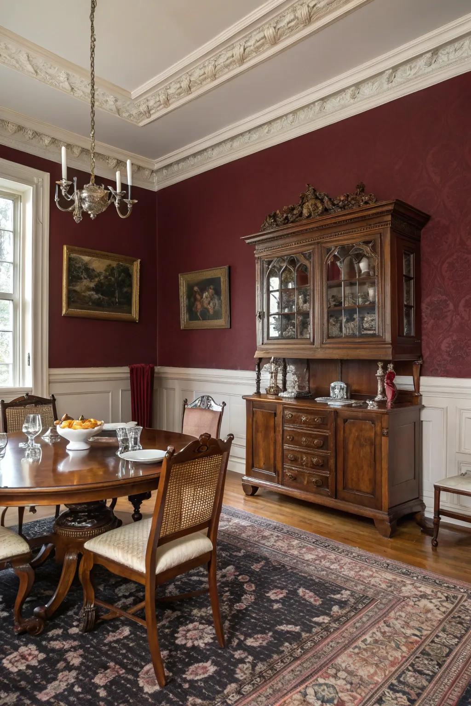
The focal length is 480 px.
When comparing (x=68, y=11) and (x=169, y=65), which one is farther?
(x=169, y=65)

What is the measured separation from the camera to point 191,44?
3.96 metres

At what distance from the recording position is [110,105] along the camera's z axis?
4.71 metres

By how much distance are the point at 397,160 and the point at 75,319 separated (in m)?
3.72

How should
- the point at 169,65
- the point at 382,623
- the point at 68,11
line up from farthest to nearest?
the point at 169,65, the point at 68,11, the point at 382,623

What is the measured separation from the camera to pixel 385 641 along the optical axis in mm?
2193

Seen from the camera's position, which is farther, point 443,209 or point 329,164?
point 329,164

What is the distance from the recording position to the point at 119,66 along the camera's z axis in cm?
423

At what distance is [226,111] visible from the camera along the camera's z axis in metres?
4.78

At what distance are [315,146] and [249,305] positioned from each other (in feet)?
5.64

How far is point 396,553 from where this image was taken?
3166 millimetres

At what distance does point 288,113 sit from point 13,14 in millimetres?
2456

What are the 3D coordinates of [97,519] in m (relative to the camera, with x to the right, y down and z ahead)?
(-0.78, 0.94, 2.68)

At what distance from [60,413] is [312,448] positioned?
2.94 metres

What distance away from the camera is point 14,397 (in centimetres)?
491

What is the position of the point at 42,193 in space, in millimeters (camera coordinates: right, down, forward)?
(-2065, -1706, 5098)

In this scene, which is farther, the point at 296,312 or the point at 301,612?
the point at 296,312

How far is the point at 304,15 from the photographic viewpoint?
3.46 m

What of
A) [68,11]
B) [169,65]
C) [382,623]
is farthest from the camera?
[169,65]

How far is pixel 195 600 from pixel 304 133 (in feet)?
13.7

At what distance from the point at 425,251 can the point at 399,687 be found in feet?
10.0

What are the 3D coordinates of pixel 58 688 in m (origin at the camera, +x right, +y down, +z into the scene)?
(-0.70, 1.32, 1.87)

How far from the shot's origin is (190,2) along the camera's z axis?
11.3ft
